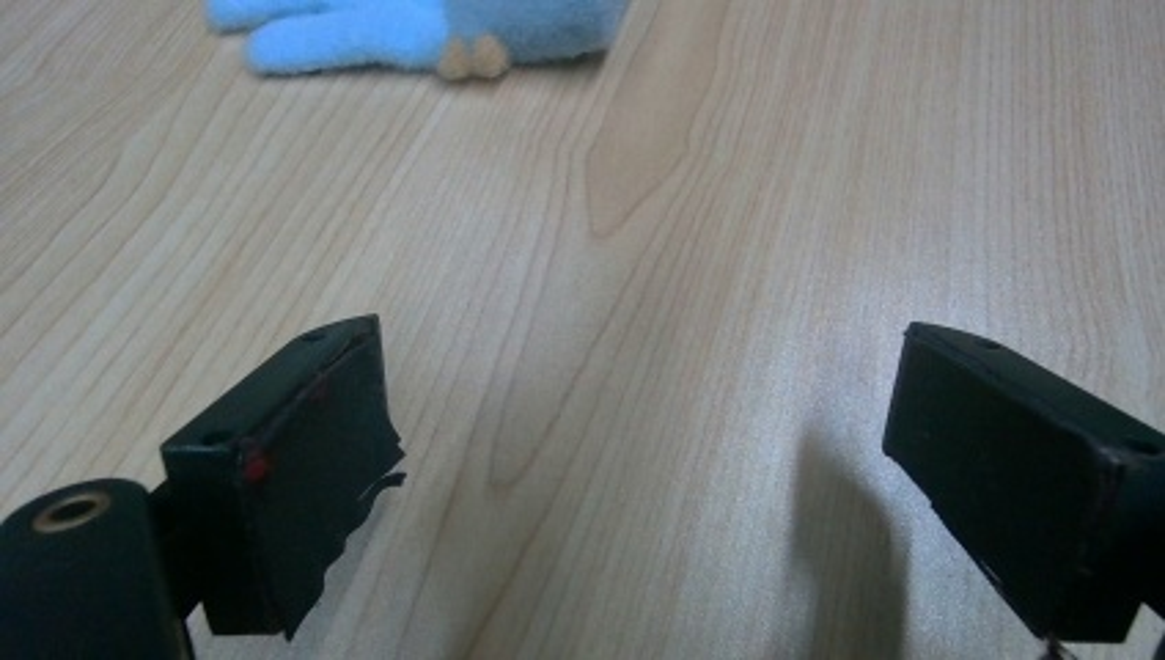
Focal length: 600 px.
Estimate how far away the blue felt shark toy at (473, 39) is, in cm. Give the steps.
Actual size ≈ 10.1 cm
Opposite edges: (248, 39), (611, 39)
Size in pixels = 611 − 248 = 363 px
Depth = focal length × actual size / size in pixels = 600 × 10.1 / 363 = 16.7 cm
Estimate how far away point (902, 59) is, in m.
0.157
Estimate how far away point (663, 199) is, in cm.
13.8
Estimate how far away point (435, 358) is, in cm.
12.2
